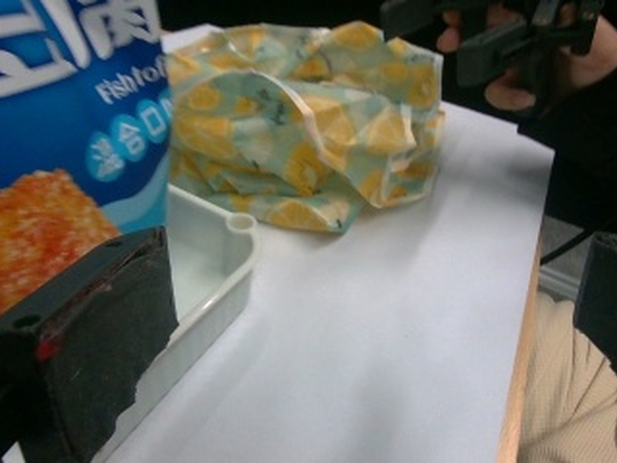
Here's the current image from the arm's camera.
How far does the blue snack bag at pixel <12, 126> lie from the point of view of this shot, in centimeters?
11.7cm
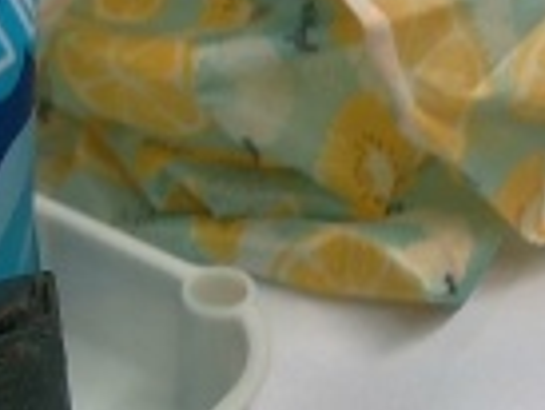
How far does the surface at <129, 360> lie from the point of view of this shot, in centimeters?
22.2cm
